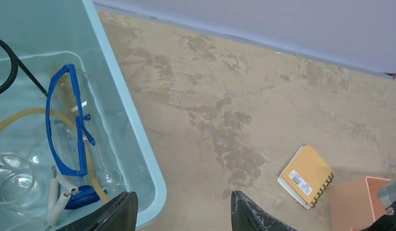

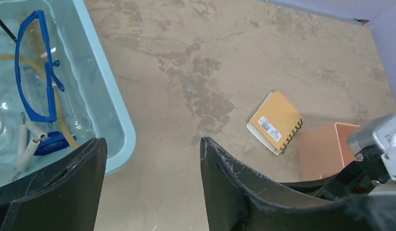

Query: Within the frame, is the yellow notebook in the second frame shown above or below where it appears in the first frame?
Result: Above
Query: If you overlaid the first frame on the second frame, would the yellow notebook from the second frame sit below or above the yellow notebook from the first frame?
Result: Above
